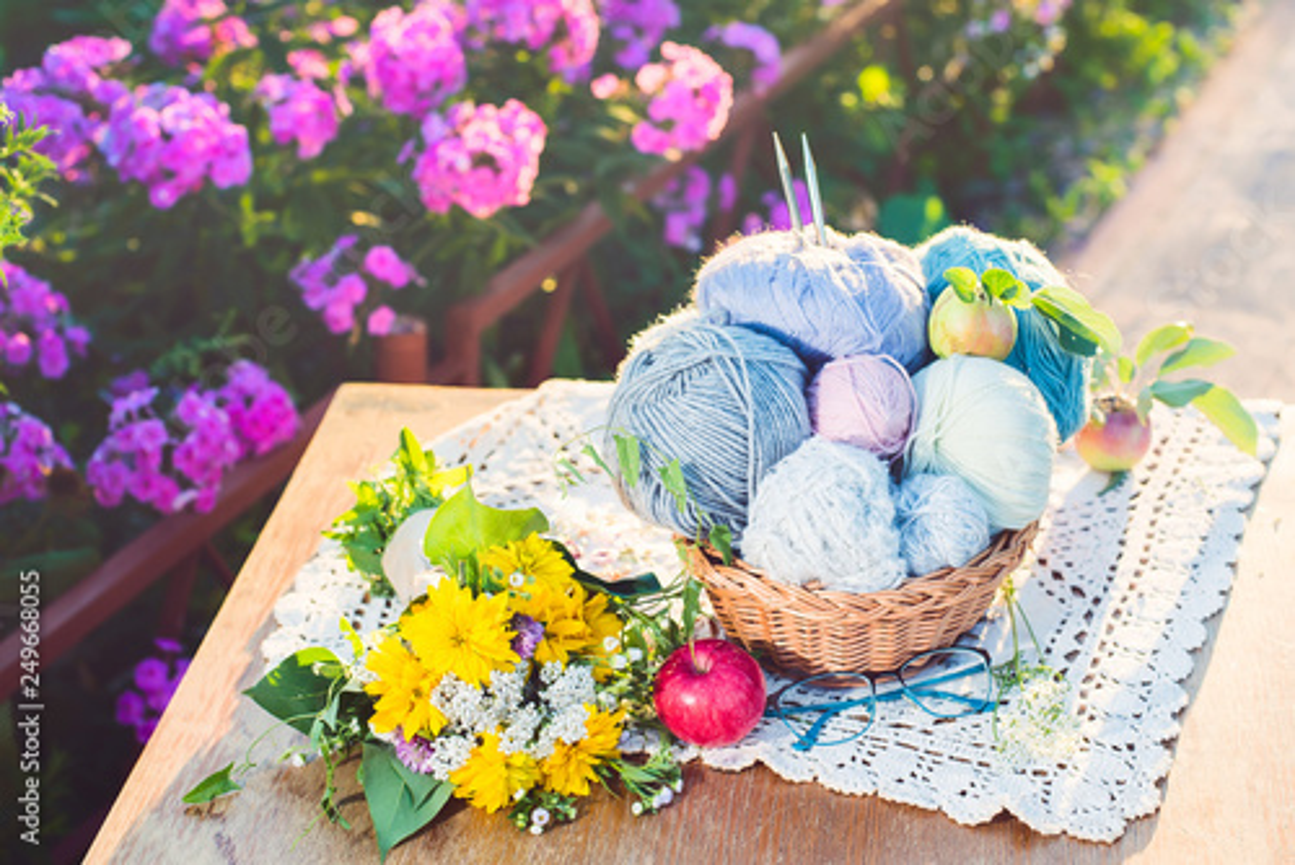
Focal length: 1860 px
- camera-to-white yarn ball at (985, 436) distance: 116.3 centimetres
- dist the white yarn ball at (985, 436) to the wicker basket at (855, 617): 13.9 centimetres
- measured depth of the ball of yarn at (819, 296): 120.7 centimetres
- distance camera to the wicker basket: 115.2 centimetres
- the red apple at (710, 692) distance to camera: 114.3 centimetres
- the lace doily depth: 128.8 centimetres
- pixel (796, 371) distance from lens: 120.8 centimetres
